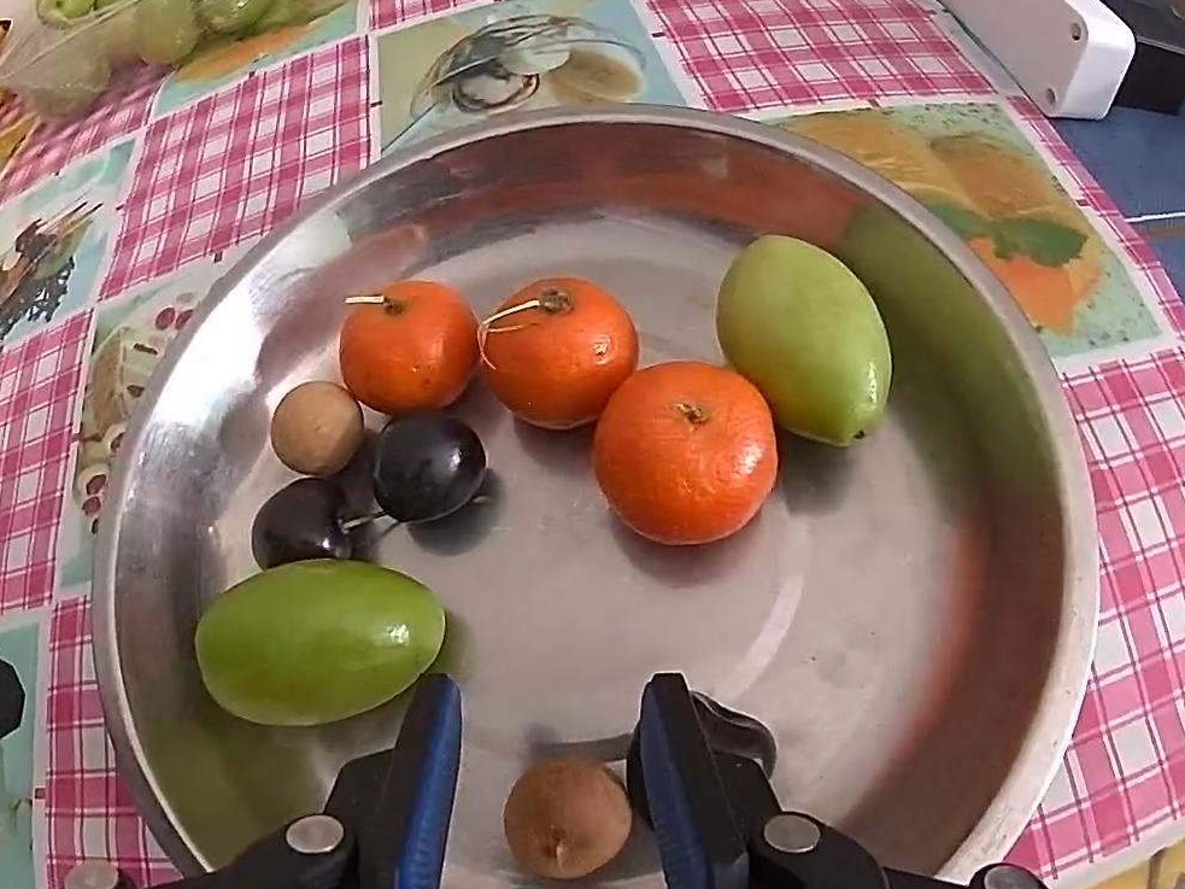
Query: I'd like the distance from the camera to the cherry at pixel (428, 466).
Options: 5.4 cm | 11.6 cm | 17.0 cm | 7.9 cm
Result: 17.0 cm
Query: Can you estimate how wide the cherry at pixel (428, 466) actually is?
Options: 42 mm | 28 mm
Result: 28 mm
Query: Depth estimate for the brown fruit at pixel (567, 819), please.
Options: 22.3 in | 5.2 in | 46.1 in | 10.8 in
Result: 5.2 in
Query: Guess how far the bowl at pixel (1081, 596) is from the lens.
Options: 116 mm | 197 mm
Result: 116 mm
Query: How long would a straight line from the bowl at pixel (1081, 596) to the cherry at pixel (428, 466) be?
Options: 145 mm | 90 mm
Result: 145 mm
